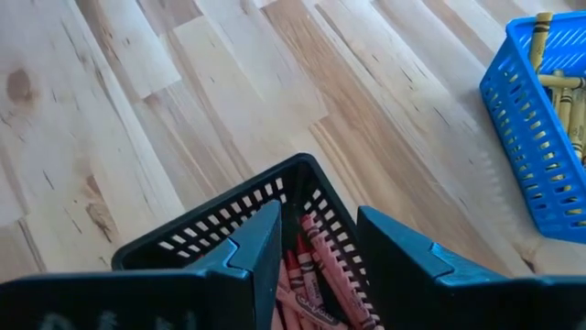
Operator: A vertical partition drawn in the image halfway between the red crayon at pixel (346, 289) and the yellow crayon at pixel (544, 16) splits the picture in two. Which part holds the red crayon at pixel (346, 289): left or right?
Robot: left
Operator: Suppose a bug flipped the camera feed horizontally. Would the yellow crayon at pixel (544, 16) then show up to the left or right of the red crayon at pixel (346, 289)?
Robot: left
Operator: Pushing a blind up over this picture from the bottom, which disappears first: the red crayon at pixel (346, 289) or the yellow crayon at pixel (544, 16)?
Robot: the red crayon
